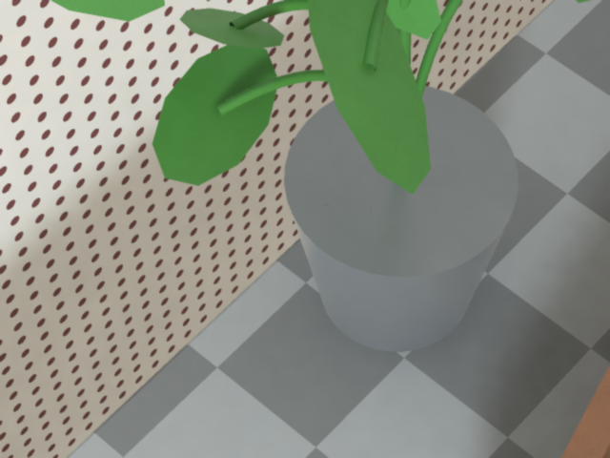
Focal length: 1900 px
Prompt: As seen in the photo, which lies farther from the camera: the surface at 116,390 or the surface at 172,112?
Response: surface at 116,390

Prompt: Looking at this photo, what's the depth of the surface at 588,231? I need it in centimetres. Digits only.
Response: 83.0

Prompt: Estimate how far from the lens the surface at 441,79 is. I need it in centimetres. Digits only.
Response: 133.6

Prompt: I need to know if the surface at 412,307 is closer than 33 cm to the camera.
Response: No.

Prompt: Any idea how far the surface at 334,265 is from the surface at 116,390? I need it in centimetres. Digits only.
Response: 50.8

